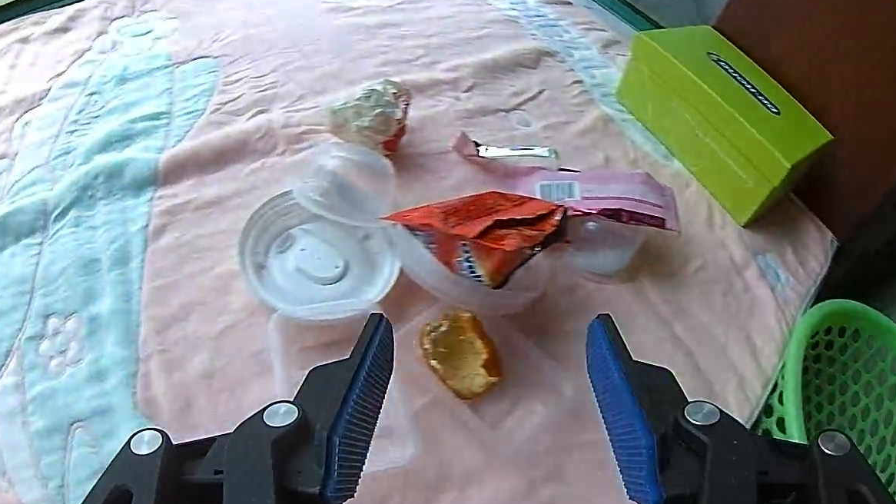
**The length of the orange Ovaltine wrapper seen at (x=485, y=236) is what?
A: 0.080 metres
B: 0.055 metres
C: 0.115 metres
D: 0.038 metres**
A

**Tell me the distance between the camera and the round white lid seen at (x=314, y=267).
A: 0.129 metres
B: 0.262 metres**
B

